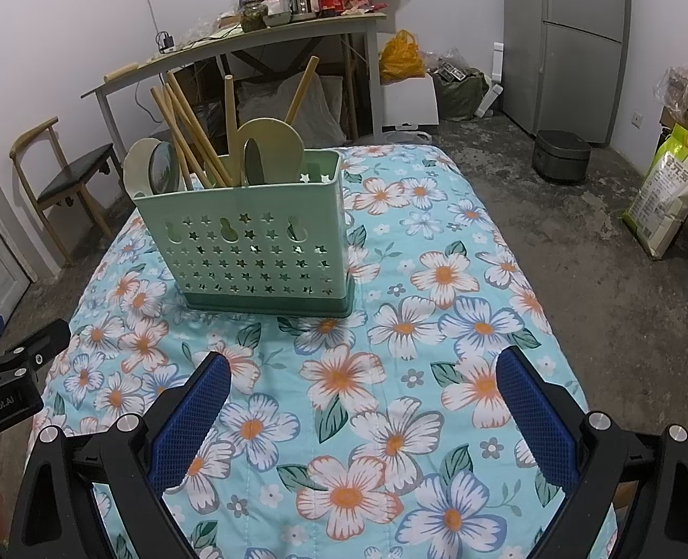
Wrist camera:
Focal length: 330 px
quick q: the flowered cloth located at (418,337) under 15in from the cam? Write 1 for yes and 0 for no.
1
is the sticks located at (198,133) nearer to camera compared to the point at (541,490)
Write 1 for yes and 0 for no.
0
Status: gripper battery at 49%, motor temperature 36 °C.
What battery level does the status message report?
The gripper battery is at 49%.
From this vantage point, how far off is the point at (291,251)? (Unit: inches)
10.3in
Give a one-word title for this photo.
Utensils
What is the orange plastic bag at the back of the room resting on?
The orange bag is on top of a white box.
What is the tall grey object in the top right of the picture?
A refrigerator
In three-dimensional space, how far apart are the flowered cloth located at (418,337) and the sticks located at (198,133)? (Unit: inches)
10.4in
